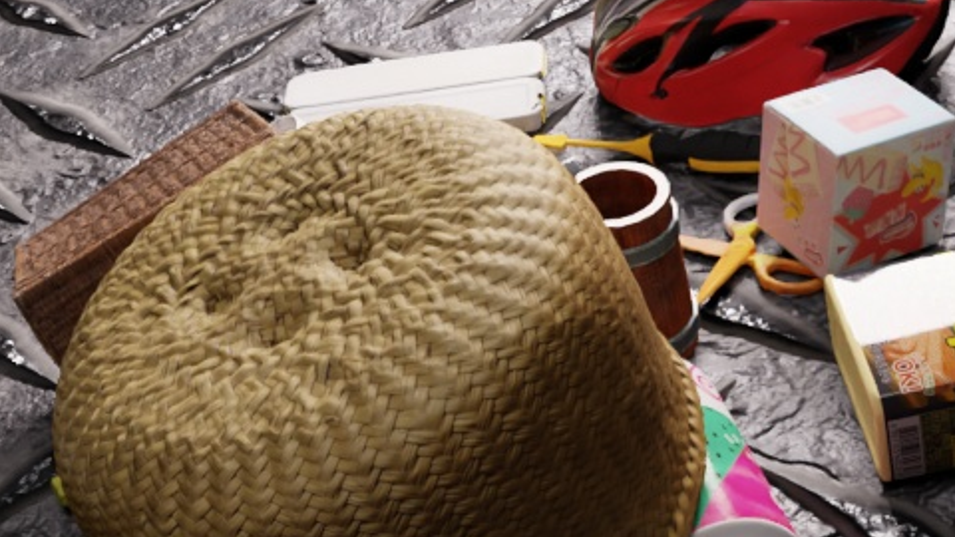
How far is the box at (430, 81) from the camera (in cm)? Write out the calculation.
Edges: (283, 88), (546, 88)
True size ≈ 20.2 cm
Apparent size = 546 - 283 = 263 px
Focal length ≈ 1830 px
Depth = focal length × true size / apparent size = 1830 × 20.2 / 263 = 140.6 cm
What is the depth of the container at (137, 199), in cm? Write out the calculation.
Edges: (239, 102), (28, 325)
True size ≈ 19.3 cm
Apparent size = √((239 - 28)² + (325 - 102)²) = 307 px
Depth = focal length × true size / apparent size = 1830 × 19.3 / 307 = 115.0 cm
